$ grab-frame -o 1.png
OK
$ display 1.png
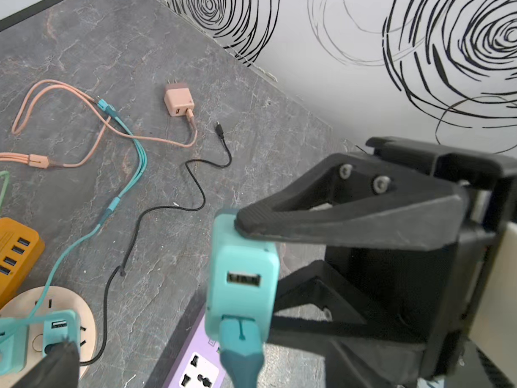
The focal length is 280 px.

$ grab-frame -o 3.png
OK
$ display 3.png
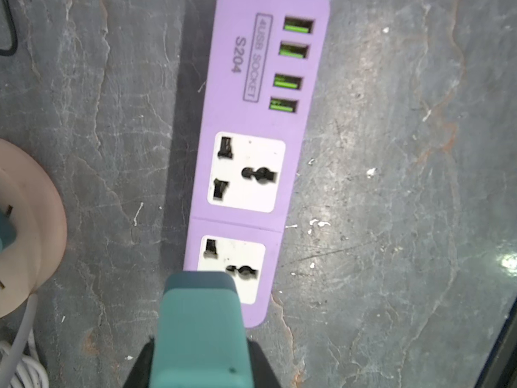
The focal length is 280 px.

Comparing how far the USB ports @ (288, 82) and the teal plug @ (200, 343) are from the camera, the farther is the USB ports.
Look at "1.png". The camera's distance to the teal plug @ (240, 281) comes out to eleven centimetres.
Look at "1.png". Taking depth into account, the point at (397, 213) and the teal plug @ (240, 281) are six centimetres apart.
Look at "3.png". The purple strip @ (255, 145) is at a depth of fourteen centimetres.
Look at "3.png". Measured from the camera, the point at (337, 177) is eighteen centimetres away.
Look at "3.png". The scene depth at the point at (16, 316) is seventeen centimetres.
